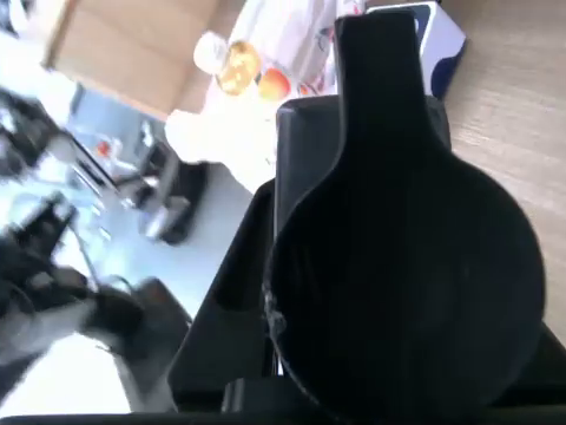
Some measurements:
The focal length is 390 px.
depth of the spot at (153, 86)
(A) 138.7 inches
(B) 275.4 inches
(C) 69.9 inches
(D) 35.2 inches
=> D
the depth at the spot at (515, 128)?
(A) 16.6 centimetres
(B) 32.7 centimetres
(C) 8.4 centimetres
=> B
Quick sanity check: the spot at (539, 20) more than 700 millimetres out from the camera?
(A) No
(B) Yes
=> A
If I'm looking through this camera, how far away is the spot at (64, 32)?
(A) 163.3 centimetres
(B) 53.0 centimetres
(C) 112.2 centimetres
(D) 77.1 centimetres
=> D
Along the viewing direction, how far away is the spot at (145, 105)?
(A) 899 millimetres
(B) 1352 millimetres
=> A
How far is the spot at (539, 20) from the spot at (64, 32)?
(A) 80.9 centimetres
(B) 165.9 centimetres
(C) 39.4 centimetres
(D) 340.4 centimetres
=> A
